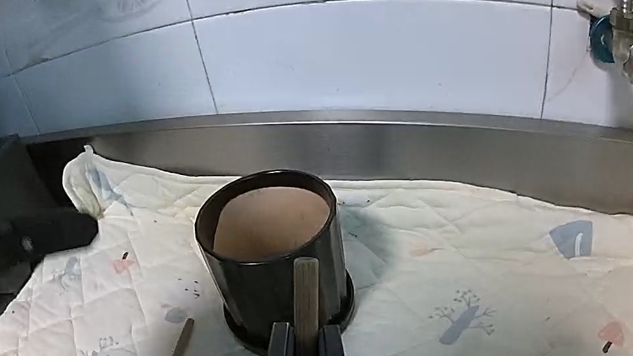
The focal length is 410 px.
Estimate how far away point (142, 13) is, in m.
0.360
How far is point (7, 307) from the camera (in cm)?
40.3
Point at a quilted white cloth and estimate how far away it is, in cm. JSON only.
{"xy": [600, 338], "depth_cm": 26.3}
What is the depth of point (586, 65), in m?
0.275
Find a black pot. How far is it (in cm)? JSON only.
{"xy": [250, 242], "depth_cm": 32.4}
